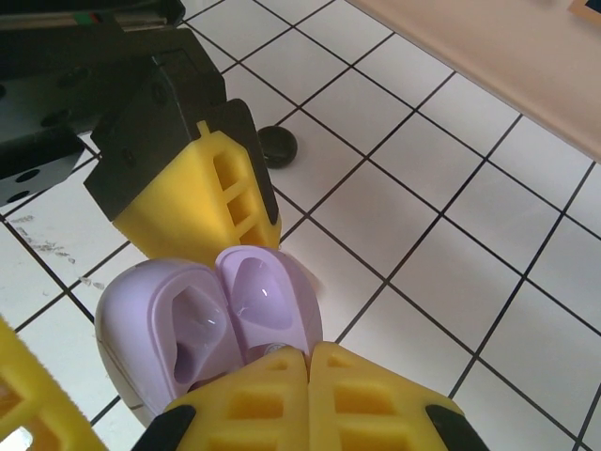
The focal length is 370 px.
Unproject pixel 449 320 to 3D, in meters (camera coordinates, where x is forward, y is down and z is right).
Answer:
(0.337, 0.083, 0.136)

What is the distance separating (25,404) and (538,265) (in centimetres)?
42.2

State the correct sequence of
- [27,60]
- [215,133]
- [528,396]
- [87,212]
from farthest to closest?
[87,212]
[528,396]
[215,133]
[27,60]

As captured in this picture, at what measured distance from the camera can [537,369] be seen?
0.326 m

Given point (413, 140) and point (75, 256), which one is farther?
point (413, 140)

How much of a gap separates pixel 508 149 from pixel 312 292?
0.433 m

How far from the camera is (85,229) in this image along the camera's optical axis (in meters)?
0.340

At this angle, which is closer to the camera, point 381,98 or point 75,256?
point 75,256

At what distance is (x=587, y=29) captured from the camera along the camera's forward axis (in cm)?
39.3

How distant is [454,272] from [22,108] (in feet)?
1.173

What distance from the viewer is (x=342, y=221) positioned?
1.216ft

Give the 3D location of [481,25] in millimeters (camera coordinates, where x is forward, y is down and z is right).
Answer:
(461, -255, 227)

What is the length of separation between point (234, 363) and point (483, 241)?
0.352 m

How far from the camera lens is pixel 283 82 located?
44.5cm

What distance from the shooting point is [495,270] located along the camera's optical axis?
36.4 cm

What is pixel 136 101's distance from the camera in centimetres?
9.2

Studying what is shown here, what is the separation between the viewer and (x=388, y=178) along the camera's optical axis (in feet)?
1.308

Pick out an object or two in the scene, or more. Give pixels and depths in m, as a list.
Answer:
- white tiled desk (470, 216): 0.388 m
